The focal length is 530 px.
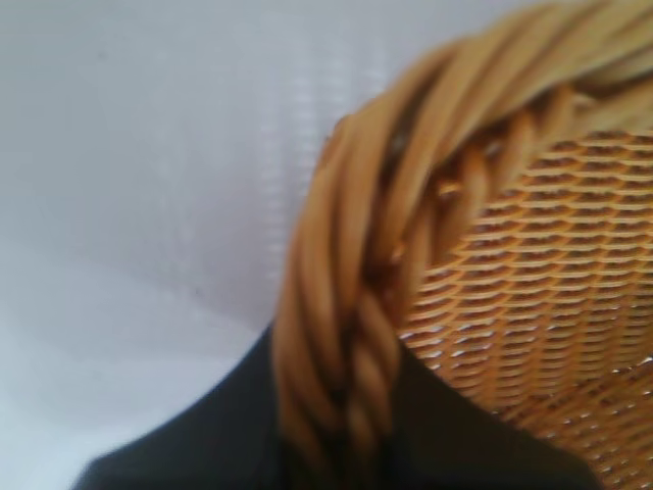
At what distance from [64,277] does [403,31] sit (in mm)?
138

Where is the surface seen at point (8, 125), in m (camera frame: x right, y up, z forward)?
(-0.093, 0.030, 0.152)

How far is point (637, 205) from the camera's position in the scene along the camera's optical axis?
170mm

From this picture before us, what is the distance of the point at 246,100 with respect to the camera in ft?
0.559

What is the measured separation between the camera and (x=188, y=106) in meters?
0.165

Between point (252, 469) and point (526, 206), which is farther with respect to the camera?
point (526, 206)

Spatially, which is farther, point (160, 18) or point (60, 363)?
point (60, 363)

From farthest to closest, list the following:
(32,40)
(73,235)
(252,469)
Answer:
1. (73,235)
2. (32,40)
3. (252,469)

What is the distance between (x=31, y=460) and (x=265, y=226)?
4.79 inches

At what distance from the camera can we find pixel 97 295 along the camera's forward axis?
17.9 cm

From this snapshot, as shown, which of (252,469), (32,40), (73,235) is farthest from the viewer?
(73,235)

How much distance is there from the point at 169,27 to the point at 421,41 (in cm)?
8.2

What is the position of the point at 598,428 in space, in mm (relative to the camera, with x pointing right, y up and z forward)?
(96, -71, 191)

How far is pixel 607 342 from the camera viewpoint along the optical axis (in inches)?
7.68

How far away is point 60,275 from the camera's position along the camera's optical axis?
17.3 cm

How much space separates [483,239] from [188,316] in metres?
0.108

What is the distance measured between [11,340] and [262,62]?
0.123 m

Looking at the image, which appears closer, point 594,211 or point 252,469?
point 252,469

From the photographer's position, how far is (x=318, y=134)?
0.182 meters

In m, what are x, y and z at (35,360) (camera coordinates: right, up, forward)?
(-0.101, -0.044, 0.181)

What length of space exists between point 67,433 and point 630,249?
0.684 feet

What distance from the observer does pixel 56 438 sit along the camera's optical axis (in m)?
0.194

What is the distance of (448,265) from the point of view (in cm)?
16.1
